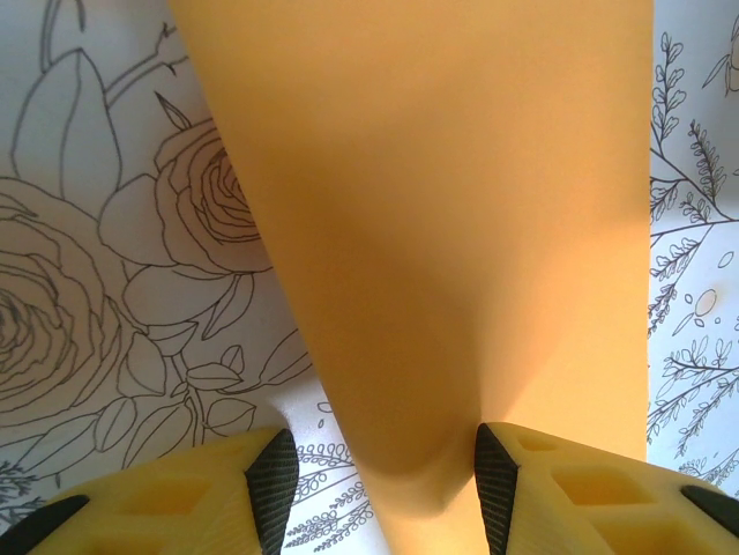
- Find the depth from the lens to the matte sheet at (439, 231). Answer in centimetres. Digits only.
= 8.4
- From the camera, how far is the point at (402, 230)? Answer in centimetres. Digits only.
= 8.0
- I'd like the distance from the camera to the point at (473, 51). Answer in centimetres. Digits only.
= 7.6
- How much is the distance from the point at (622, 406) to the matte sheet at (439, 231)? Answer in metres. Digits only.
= 0.094
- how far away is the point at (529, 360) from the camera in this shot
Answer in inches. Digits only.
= 4.2
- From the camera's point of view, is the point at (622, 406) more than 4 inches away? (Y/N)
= Y.
